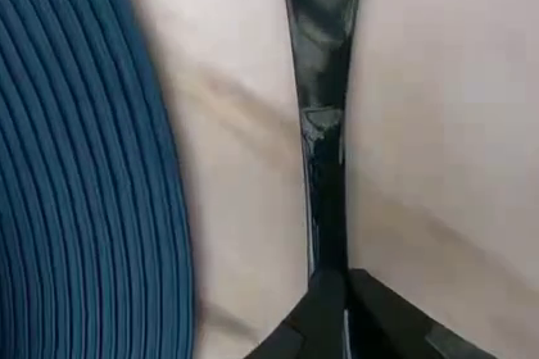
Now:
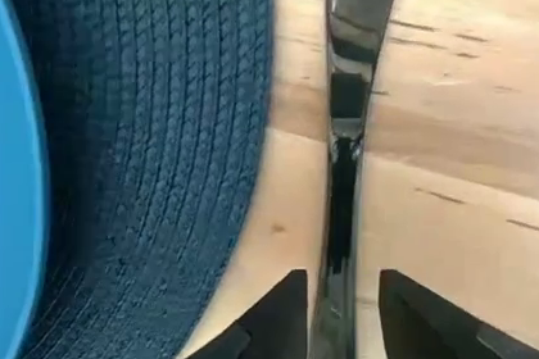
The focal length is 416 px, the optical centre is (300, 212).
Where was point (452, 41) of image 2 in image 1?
out of view
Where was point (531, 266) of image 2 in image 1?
out of view
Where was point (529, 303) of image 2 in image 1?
out of view
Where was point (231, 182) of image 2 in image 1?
out of view
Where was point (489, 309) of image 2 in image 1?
out of view
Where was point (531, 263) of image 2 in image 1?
out of view
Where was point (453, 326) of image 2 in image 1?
on the gripper
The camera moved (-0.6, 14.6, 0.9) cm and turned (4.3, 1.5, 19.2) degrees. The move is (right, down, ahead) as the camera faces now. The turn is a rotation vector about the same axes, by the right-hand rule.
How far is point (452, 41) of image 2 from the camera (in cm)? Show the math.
Match in image 1: out of view, so can't triangulate
Depth: about 11.9 cm
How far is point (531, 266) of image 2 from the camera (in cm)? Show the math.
Match in image 1: out of view, so can't triangulate
Depth: about 13.2 cm
